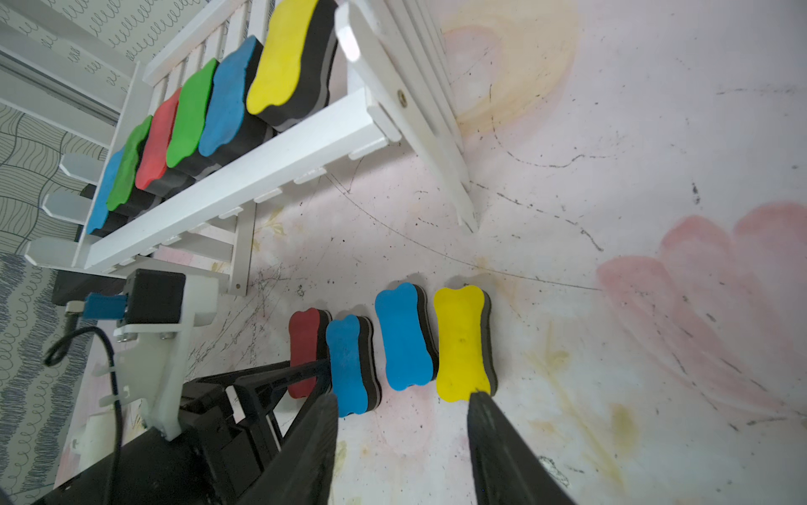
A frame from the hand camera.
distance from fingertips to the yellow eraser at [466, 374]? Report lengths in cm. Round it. 10
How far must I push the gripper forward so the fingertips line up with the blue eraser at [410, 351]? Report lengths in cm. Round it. 9
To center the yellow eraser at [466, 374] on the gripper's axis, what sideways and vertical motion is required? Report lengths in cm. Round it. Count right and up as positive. (4, -6)
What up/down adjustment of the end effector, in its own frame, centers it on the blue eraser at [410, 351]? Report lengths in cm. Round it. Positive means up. -7
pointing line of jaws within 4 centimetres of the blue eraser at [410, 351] no
